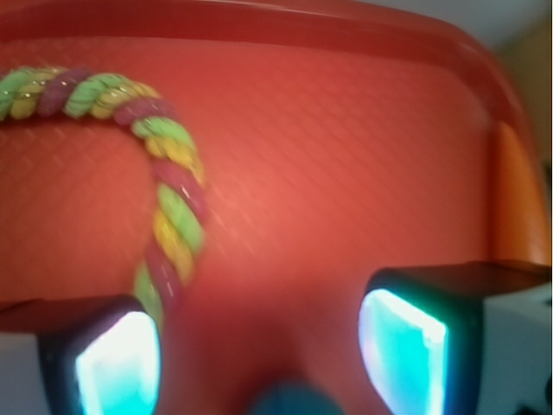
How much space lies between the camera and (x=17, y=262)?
9.6cm

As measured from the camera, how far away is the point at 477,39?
15.9cm

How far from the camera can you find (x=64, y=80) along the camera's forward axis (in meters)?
0.10

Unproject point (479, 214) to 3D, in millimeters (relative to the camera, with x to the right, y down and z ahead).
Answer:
(118, 2, 149)

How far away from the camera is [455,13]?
148 millimetres

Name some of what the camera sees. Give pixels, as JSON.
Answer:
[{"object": "rope", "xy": [172, 202]}]

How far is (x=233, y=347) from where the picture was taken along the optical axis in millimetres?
109

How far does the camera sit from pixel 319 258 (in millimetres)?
123

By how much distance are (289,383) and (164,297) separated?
0.202 feet

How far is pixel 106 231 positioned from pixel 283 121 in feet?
0.28

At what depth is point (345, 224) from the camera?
12.9 cm

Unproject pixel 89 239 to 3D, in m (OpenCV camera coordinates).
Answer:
(-0.064, 0.010, 0.103)

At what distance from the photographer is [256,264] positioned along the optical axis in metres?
0.12

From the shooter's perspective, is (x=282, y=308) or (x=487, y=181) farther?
(x=487, y=181)

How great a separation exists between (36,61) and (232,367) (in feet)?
0.48

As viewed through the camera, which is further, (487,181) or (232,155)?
(487,181)

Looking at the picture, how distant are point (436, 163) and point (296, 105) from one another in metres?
0.08
